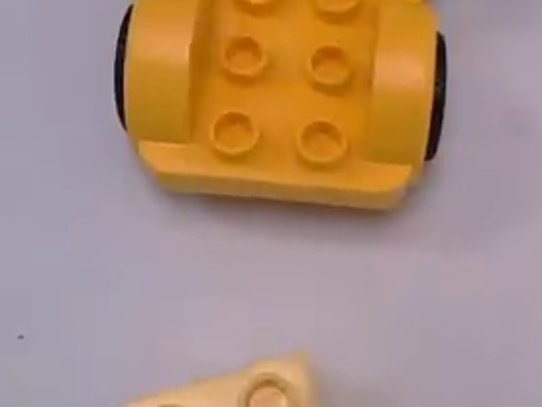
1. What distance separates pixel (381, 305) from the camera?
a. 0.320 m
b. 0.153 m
b
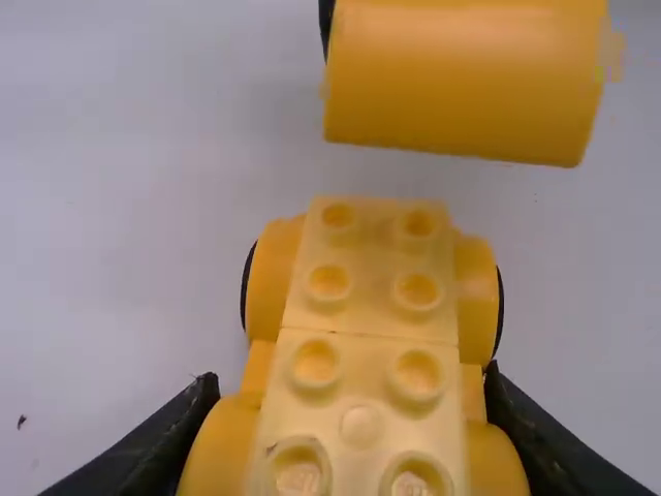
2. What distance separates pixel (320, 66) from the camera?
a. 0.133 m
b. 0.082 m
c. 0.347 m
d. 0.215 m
d
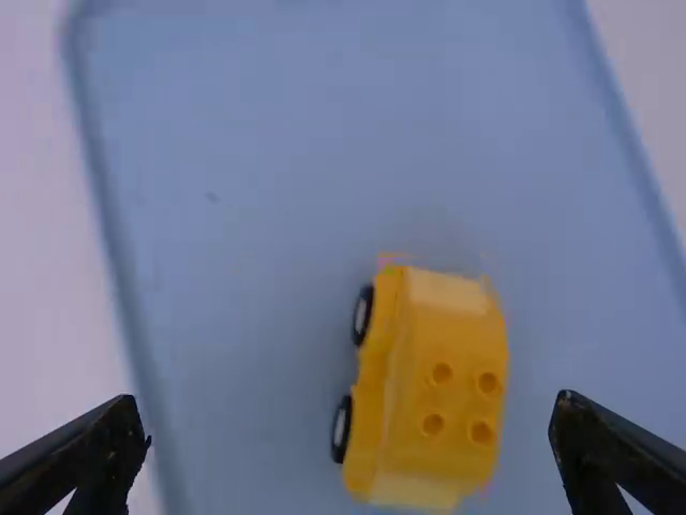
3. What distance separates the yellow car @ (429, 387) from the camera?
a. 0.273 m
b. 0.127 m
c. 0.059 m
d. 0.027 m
b
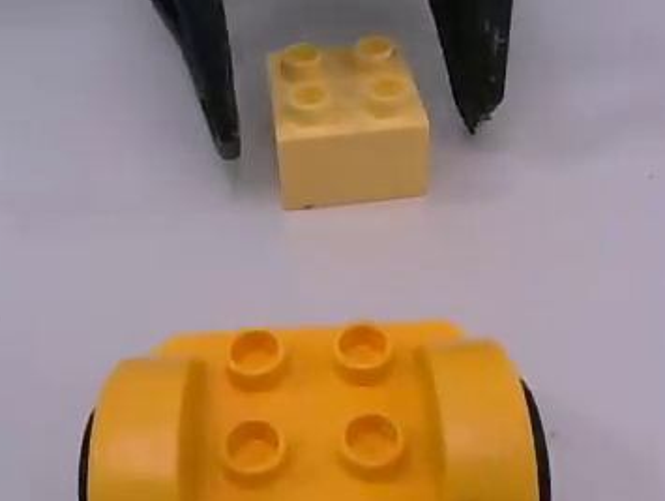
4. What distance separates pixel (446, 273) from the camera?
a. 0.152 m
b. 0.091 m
a
